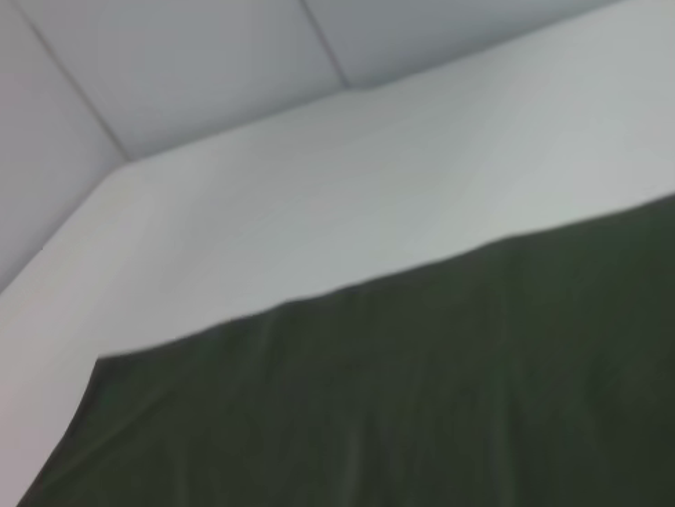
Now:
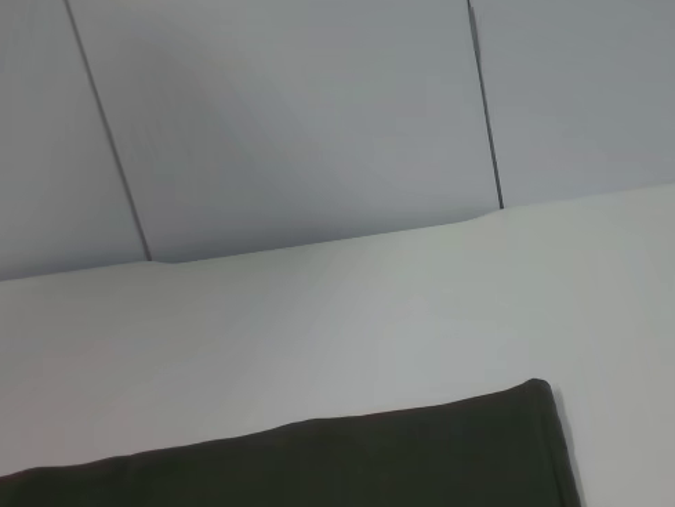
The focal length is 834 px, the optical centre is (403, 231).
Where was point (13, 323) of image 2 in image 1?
[245, 169]
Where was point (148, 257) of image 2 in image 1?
[345, 85]
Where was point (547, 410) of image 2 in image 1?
out of view
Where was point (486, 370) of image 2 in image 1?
[671, 167]
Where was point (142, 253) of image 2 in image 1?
[339, 82]
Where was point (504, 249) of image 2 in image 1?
out of view
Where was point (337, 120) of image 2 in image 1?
out of view
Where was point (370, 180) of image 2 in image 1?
out of view
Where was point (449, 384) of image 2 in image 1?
[634, 187]
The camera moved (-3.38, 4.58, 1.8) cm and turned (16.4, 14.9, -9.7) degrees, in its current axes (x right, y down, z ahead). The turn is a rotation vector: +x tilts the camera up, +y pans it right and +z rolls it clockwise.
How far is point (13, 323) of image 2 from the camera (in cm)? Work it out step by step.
Same point in image 1: (245, 169)
Lens distortion: small
Corrected for the turn = (245, 169) rotated by (-16.4, -14.9, 9.7) degrees = (-9, 367)
Parallax in y = 367 - 323 = 44 px
Pixels from centre = 367 - 231 = 136 px
Depth = (focal length * move down - pixels from centre * move ahead) / parallax = (834 * 4.58 - 136 * 1.8) / 44 = (3819.72 - 244.8) / 44 = 3574.92 / 44 = 81.2 cm
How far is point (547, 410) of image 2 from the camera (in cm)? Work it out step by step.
Same point in image 1: out of view, so can't triangulate
Estimated depth: about 48.9 cm
